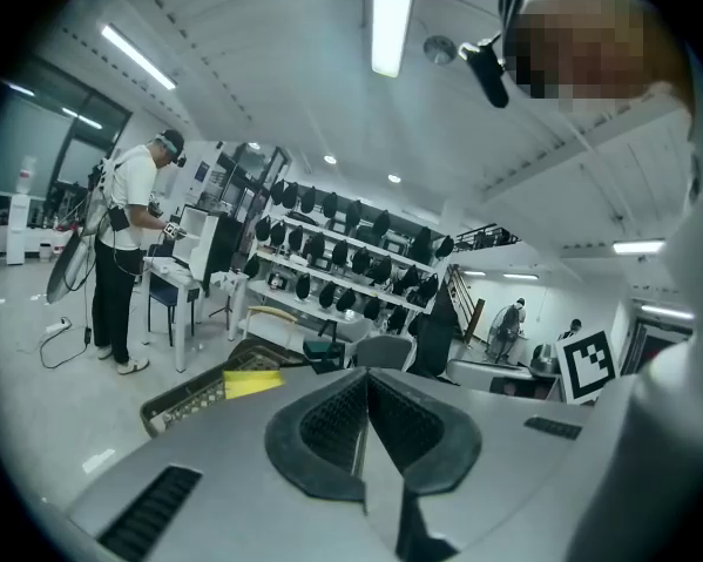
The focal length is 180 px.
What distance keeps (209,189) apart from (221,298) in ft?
11.312

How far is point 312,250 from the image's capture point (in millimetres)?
1667

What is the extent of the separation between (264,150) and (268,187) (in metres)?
1.351

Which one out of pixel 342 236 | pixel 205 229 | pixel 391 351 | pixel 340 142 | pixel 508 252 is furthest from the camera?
pixel 508 252

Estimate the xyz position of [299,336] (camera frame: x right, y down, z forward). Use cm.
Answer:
(-62.9, 66.6, 206.1)

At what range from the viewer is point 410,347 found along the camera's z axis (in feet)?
4.208

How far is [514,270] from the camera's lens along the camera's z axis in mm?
3880

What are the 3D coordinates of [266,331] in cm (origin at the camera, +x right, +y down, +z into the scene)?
(-97.9, 57.8, 191.2)

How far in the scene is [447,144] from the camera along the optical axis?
1.567m

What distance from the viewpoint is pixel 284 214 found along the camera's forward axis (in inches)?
71.01

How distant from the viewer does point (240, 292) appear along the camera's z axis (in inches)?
66.17

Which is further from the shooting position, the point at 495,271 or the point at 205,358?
the point at 495,271

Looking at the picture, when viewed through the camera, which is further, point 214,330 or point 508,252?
point 508,252

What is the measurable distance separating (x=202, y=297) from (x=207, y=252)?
1.258m

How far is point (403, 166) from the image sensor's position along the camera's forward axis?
2.233 meters

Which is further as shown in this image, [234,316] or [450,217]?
[450,217]

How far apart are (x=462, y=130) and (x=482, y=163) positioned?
526 millimetres

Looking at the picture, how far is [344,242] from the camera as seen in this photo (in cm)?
165.6

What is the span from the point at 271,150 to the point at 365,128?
5778 millimetres

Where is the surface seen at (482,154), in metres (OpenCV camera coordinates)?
(1.431, -1.425, 1.426)

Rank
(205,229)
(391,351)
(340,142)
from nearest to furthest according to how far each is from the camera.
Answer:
1. (205,229)
2. (391,351)
3. (340,142)

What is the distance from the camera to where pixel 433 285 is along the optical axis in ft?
5.410

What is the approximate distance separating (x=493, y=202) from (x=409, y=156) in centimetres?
135.4
